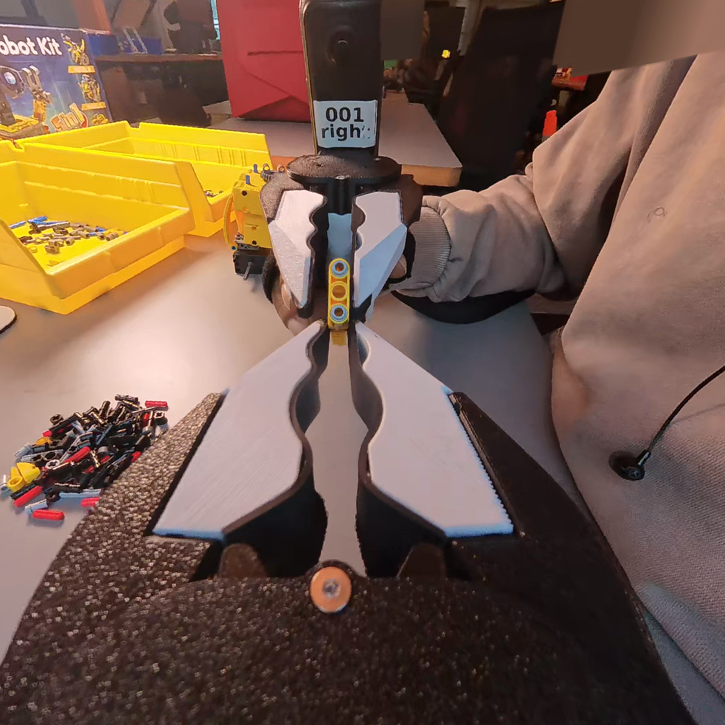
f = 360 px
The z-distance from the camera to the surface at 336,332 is 142 mm.
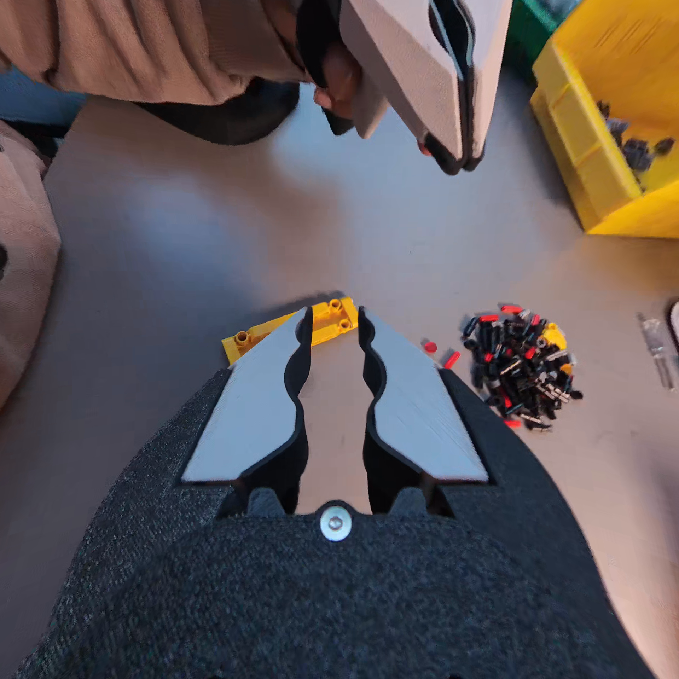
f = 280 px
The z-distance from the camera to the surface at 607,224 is 263 mm.
